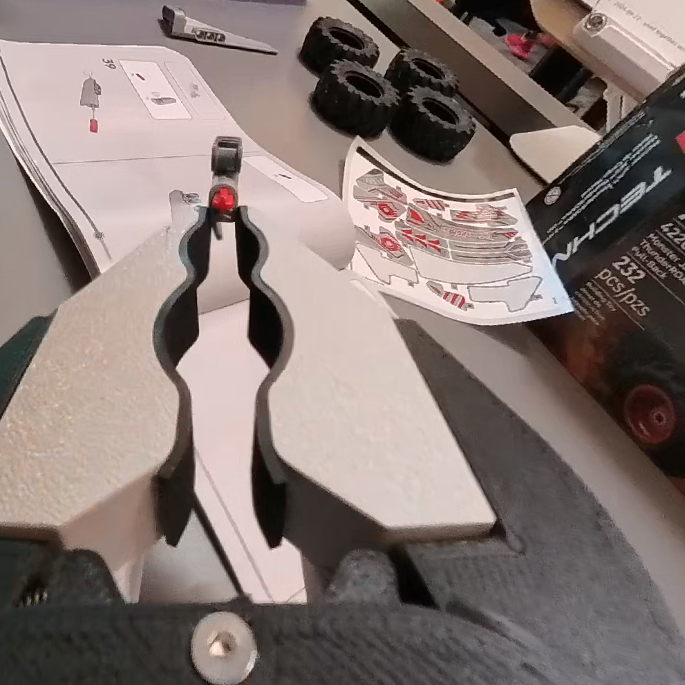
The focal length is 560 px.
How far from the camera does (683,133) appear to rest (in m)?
0.278

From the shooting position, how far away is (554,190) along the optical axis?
1.157 feet

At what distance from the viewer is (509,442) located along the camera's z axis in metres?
0.082

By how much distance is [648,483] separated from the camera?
0.298 meters

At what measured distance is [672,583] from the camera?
268 millimetres

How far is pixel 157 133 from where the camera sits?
0.859 feet

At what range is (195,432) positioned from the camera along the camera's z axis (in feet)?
0.609

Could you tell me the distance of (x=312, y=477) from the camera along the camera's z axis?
0.238ft

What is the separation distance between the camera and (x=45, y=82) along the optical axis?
0.782 ft

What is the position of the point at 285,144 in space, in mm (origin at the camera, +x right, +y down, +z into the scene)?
(-36, -118, 316)

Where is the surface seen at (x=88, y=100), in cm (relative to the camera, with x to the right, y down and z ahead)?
(-13.0, -12.3, 24.8)
